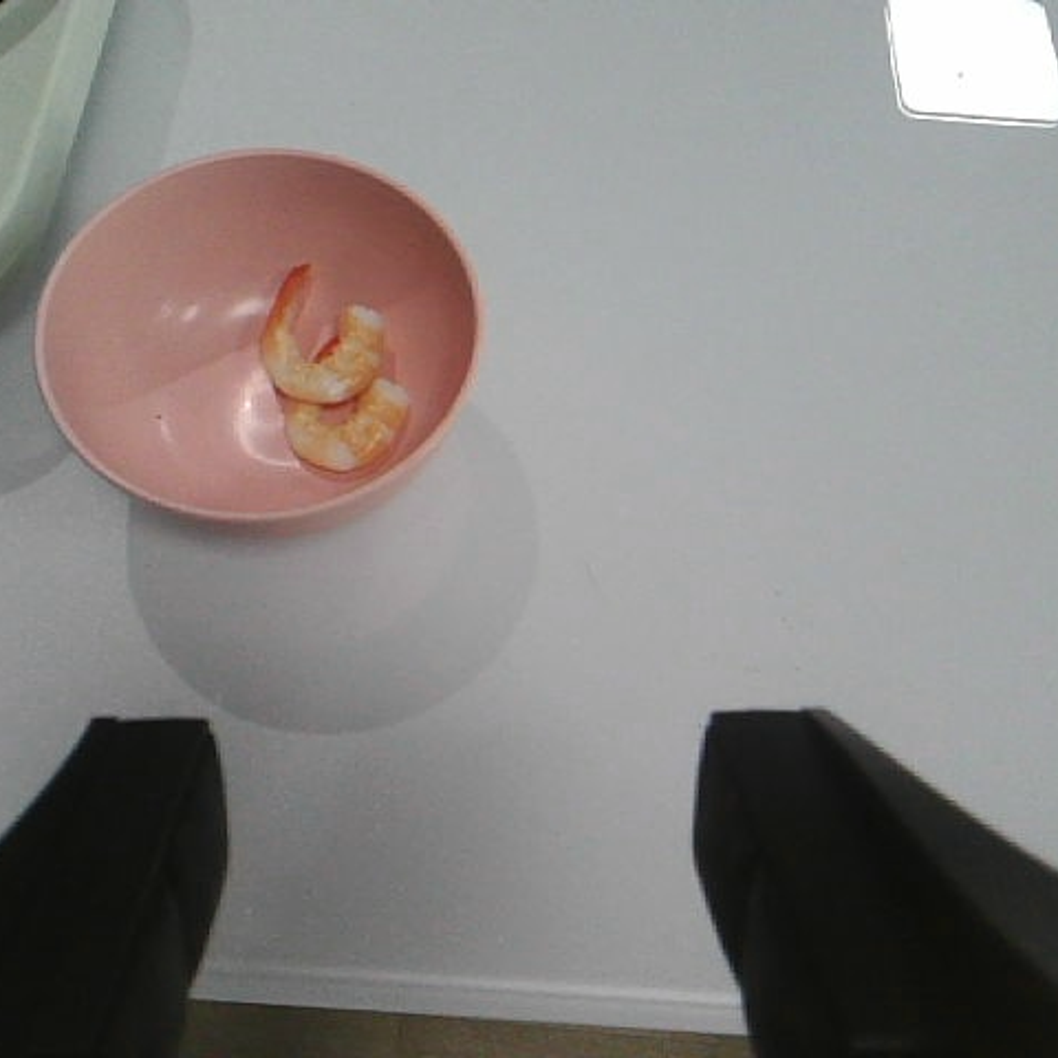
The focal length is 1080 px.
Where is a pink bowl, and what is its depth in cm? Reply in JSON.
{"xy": [157, 386], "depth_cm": 36.7}
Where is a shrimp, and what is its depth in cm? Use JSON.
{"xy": [342, 446], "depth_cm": 36.0}
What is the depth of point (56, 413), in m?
0.312
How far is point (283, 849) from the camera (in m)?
0.322
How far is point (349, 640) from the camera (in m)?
0.350
